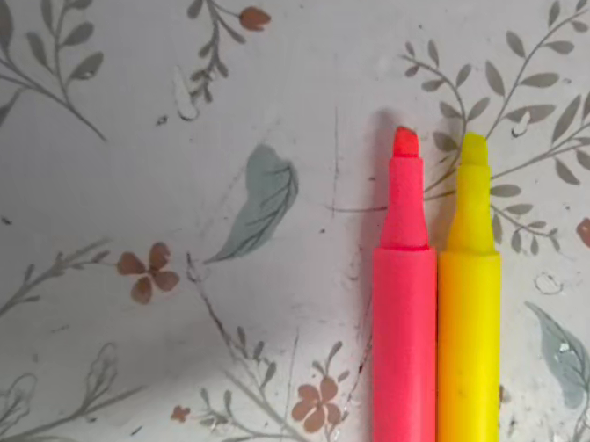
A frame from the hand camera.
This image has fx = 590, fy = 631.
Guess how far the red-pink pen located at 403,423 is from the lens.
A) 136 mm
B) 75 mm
A
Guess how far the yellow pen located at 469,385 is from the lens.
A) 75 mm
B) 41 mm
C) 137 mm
C
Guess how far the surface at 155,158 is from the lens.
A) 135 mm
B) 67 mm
A
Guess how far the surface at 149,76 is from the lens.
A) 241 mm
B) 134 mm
B
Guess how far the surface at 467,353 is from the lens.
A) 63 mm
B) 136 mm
B
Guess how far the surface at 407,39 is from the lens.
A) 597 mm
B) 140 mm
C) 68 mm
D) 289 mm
B
